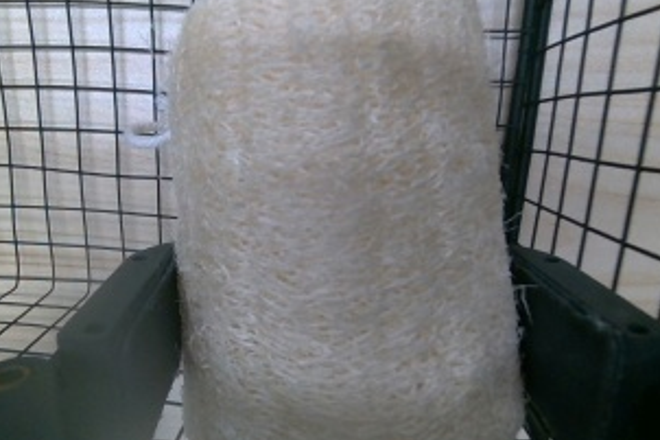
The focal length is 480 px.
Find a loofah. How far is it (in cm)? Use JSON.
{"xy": [342, 233], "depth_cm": 6.9}
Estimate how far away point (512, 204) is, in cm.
14.2
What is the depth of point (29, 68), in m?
0.15
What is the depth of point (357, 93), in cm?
6.8
